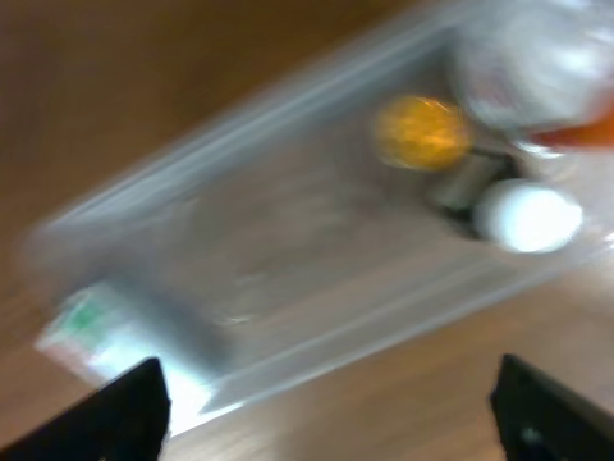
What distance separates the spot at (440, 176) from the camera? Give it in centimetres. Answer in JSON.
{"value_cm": 28.0}

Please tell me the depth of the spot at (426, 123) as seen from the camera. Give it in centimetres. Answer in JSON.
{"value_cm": 22.4}

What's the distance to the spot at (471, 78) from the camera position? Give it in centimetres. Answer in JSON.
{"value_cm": 26.8}

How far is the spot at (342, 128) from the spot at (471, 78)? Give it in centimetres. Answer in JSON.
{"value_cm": 9.2}

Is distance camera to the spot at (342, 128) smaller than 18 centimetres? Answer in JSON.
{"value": false}

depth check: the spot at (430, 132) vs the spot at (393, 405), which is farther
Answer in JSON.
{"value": "spot at (393, 405)"}

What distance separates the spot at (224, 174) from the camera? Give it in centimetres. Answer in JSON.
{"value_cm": 30.1}

